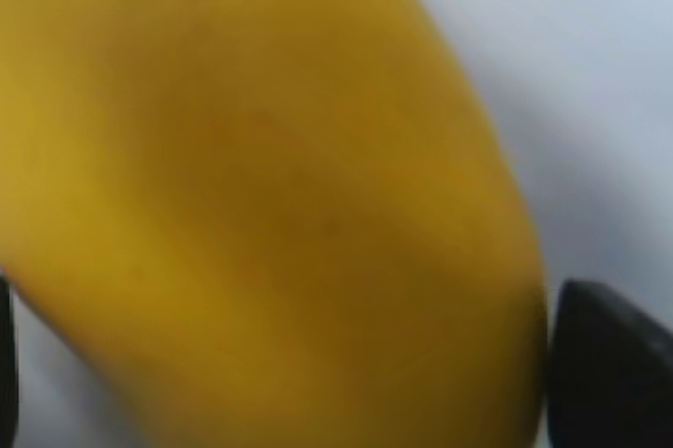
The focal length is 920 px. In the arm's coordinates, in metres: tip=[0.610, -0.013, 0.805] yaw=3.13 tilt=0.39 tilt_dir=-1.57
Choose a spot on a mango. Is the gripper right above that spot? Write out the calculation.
Mango: pixel (224, 190)
Going straight down, the gripper lands at: (276, 341)
Offset right in the picture ≈ -0.005 m
Offset up in the picture ≈ 0.022 m
Picture right, in the arm's axes = (cos(yaw), sin(yaw)) = (cos(3.13), sin(3.13)) = (-1.000, 0.012)
Picture up, in the arm's axes = (-sin(yaw), cos(yaw)) = (-0.012, -1.000)
Move = offset right × picture right + offset up × picture up = -0.005 × (-1.000, 0.012) + 0.022 × (-0.012, -1.000) = (0.005, -0.022) m
Target = tip + move = (0.610, -0.013) + (0.005, -0.022) = (0.615, -0.035) m
Distance to move = √(0.005² + (-0.022)²) = 0.023 m
Lined up (within 0.02 m)? 0.023 ≥ 0.02, so no
